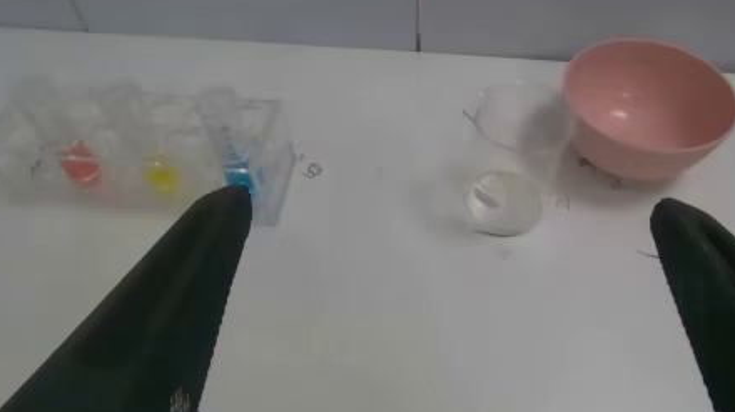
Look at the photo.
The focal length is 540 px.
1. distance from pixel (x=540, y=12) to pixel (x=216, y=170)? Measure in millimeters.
Roughly 363 millimeters in a straight line.
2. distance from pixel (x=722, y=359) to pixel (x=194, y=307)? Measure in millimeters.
Roughly 90 millimeters in a straight line.
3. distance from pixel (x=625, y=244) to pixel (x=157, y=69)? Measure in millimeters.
Roughly 530 millimeters in a straight line.
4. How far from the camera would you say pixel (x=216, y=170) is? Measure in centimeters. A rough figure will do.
It's 47 centimeters away.
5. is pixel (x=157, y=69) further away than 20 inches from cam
Yes.
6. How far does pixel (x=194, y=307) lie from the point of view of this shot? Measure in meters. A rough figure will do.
About 0.09 meters.
